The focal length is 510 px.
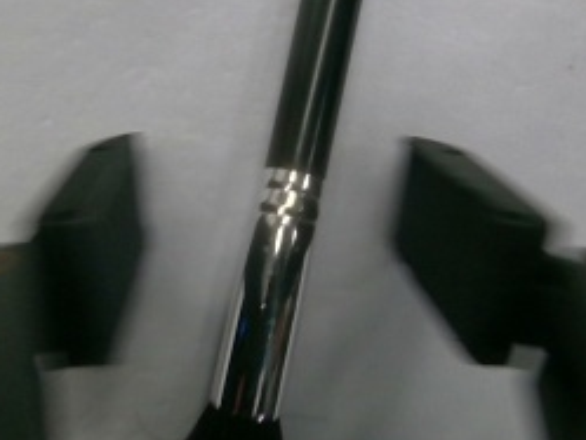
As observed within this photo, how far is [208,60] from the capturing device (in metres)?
0.10

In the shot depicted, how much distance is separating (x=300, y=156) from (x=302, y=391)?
48mm

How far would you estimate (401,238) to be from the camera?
97mm

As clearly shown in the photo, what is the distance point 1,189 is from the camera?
0.316ft

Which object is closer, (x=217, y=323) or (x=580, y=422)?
(x=580, y=422)

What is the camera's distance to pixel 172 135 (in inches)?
3.98

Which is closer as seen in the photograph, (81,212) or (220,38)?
(81,212)

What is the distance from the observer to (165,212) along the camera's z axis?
10.1 cm

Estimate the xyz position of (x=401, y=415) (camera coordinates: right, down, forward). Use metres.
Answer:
(0.022, 0.040, 0.107)

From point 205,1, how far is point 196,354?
0.07 meters

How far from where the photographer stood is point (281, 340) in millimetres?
89

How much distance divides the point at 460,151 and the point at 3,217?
0.286ft

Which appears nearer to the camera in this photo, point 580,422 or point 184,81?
point 580,422

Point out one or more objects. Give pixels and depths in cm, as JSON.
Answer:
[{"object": "black-handled brush", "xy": [316, 83], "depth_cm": 9.4}]

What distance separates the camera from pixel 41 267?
0.07 metres

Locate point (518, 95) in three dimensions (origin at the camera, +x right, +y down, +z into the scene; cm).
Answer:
(4.6, -2.6, 11.1)

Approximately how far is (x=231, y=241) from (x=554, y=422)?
0.06 metres

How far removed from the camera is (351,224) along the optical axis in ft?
0.35
